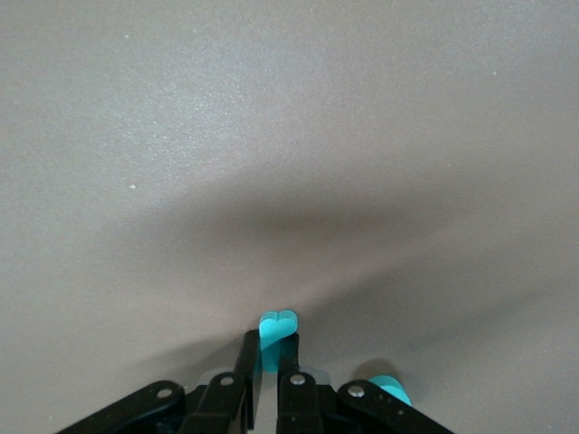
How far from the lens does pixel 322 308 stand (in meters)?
0.157

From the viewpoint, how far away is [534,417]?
173 millimetres

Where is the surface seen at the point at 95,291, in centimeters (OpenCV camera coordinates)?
(-8.4, 3.0, 14.8)

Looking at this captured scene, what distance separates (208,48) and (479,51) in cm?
11.2

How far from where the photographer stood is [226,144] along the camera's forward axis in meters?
0.144

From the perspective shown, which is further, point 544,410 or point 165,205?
point 544,410

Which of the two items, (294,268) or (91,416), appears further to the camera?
(294,268)

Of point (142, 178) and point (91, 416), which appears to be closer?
point (91, 416)

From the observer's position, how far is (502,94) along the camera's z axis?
0.149m

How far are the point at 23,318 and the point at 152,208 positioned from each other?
7.3cm

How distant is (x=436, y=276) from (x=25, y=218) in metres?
0.177

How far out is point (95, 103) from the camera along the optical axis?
0.138 m

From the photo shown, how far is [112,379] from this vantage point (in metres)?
0.155

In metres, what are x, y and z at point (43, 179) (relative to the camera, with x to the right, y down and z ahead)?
(-0.100, -0.017, 0.140)

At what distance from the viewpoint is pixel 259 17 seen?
0.451 feet

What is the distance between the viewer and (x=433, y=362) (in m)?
0.165

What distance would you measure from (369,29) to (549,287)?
0.143 meters

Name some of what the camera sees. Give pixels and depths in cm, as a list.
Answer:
- teal letter [278, 326]: 15.1 cm
